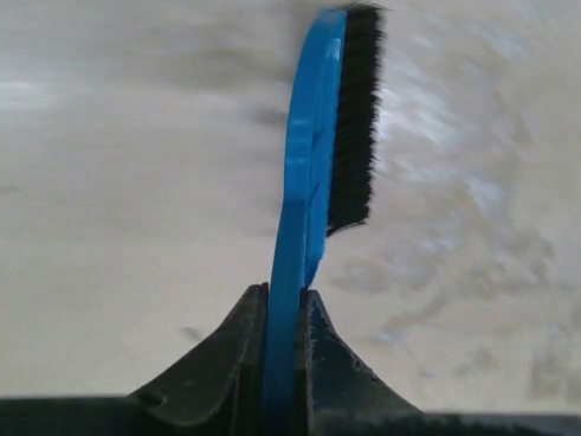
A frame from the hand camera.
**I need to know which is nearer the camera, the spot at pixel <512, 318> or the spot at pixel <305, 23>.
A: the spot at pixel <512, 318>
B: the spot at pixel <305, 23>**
B

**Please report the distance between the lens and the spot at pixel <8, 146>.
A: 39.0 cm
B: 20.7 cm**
B

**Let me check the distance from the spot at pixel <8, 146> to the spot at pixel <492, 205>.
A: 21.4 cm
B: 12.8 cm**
A

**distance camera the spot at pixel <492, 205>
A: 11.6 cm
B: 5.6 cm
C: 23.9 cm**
C

